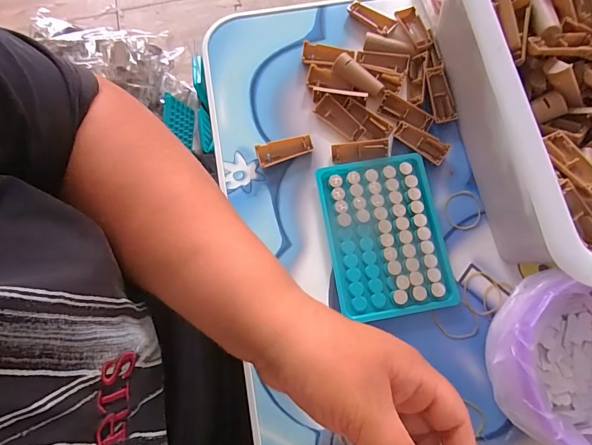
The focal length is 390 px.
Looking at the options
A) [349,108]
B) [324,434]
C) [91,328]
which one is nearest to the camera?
[91,328]

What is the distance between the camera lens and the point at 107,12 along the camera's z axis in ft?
3.377

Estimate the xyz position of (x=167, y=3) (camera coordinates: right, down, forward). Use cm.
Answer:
(-33.5, -57.5, 102.2)

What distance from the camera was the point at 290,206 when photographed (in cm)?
33.4

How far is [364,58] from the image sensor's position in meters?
0.356

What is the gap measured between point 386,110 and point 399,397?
0.239m

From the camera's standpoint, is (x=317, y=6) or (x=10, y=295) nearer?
(x=10, y=295)

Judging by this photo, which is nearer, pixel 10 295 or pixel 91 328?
pixel 10 295

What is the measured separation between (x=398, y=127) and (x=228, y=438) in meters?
0.317

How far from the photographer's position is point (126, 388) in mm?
218

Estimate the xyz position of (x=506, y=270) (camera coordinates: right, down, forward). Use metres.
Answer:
(0.176, 0.040, 0.314)

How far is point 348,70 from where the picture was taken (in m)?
0.345

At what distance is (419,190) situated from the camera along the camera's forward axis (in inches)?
12.72

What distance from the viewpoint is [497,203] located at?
300 millimetres

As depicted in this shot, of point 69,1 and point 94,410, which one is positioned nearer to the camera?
point 94,410

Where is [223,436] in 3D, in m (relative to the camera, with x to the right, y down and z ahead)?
(-0.064, 0.191, 0.353)

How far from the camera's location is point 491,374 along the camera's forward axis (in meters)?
0.243

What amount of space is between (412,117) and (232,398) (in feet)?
0.986

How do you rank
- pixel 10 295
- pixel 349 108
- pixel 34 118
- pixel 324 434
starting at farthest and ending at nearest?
pixel 349 108
pixel 324 434
pixel 34 118
pixel 10 295

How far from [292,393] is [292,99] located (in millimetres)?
254

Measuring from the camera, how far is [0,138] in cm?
19.8

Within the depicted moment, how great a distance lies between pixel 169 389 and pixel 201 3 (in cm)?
99.9

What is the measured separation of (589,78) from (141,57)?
0.642 metres
